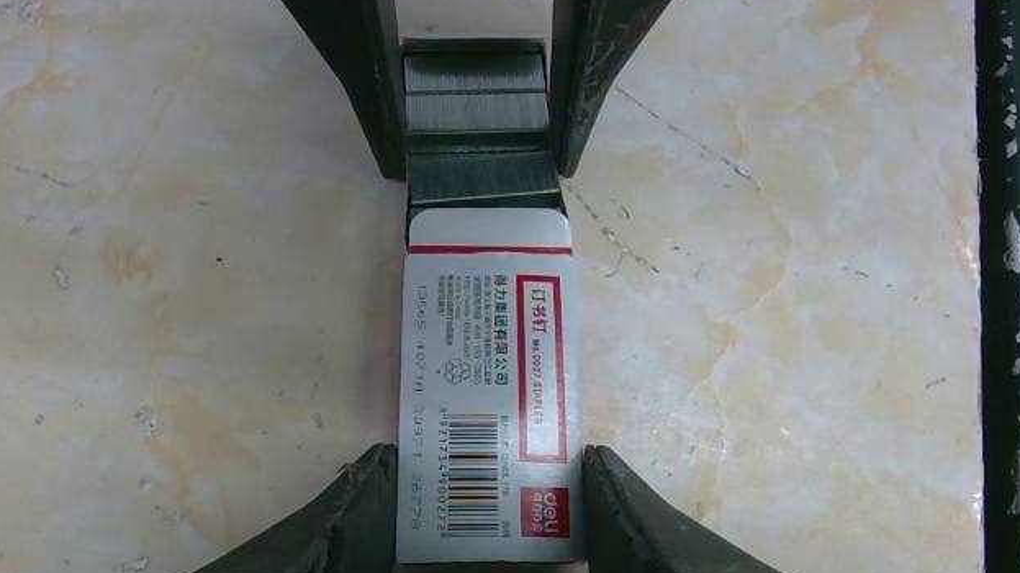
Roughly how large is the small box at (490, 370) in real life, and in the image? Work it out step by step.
Actual span ≈ 7.8 cm
Edge pixels: (490, 208), (490, 560)
Apparent span = 560 − 208 = 352 px
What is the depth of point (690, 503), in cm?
15.5
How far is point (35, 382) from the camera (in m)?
0.16
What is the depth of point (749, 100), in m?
0.20
